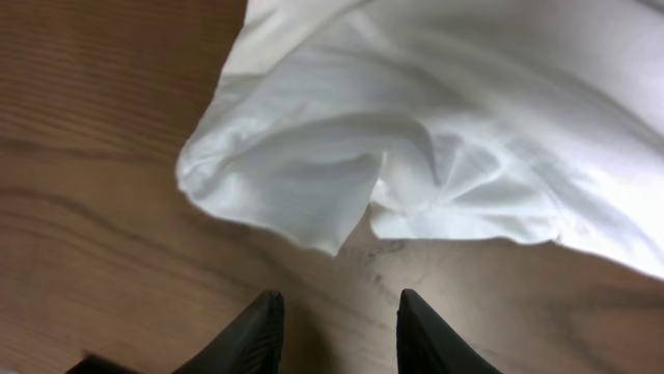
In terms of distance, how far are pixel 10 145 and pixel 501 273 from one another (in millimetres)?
381

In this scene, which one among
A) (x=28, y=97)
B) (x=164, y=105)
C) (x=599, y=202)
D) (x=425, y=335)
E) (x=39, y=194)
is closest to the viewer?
(x=425, y=335)

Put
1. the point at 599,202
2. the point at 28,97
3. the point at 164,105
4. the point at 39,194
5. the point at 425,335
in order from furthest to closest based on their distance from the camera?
the point at 39,194
the point at 28,97
the point at 164,105
the point at 599,202
the point at 425,335

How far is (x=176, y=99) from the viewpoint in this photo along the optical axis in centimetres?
22.1

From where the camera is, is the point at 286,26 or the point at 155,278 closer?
the point at 286,26

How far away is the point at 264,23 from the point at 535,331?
8.98 inches

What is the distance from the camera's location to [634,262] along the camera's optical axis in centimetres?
16.7

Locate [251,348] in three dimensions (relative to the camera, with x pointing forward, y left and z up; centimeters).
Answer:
(6.6, 1.7, -3.2)

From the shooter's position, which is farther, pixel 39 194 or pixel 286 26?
pixel 39 194

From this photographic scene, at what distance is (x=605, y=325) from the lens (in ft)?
0.584

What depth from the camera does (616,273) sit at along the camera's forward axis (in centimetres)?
17.1

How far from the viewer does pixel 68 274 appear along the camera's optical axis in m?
0.294

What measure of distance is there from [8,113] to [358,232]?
0.296 meters

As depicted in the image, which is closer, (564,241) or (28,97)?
(564,241)

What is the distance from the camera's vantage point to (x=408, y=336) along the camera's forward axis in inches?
3.14

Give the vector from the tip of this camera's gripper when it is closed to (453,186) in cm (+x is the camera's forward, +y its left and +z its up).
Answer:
(7.8, -6.2, 3.4)

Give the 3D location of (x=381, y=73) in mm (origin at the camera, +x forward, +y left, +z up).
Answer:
(177, -24, 60)

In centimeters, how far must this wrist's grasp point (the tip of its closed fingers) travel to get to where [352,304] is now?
13.2

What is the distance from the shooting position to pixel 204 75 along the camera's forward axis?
211 millimetres

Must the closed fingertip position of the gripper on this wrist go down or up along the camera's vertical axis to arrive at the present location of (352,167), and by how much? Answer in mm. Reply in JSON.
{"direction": "up", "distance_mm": 44}

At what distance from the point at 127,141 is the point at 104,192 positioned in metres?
0.050

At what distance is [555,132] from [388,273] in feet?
0.387

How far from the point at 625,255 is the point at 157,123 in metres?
0.286

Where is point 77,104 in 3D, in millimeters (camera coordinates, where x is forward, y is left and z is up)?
(246, 190, 61)

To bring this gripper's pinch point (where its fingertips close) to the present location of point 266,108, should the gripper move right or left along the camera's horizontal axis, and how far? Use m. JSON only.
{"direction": "left", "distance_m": 0.036}

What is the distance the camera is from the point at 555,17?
154 mm

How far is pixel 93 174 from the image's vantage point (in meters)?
0.258
